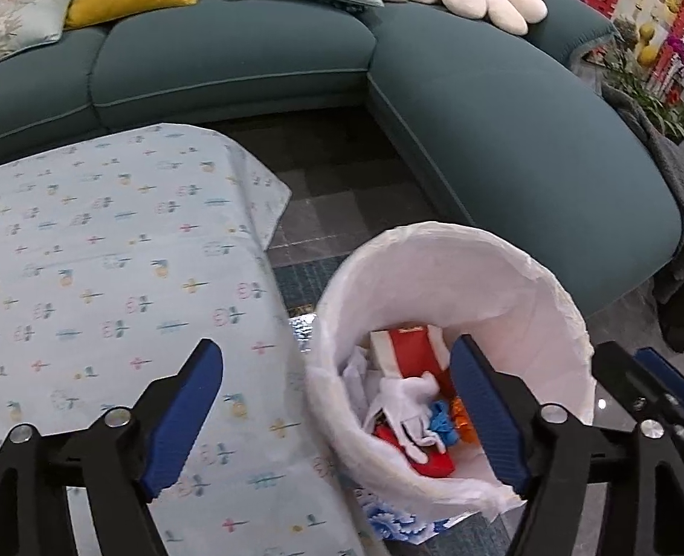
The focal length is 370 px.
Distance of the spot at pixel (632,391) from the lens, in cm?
10.9
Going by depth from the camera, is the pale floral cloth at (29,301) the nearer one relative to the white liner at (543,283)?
Yes.
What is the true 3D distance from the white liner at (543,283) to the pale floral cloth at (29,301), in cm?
48.3
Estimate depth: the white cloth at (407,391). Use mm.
373
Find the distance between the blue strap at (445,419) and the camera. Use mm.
380
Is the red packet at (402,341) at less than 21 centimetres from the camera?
No.
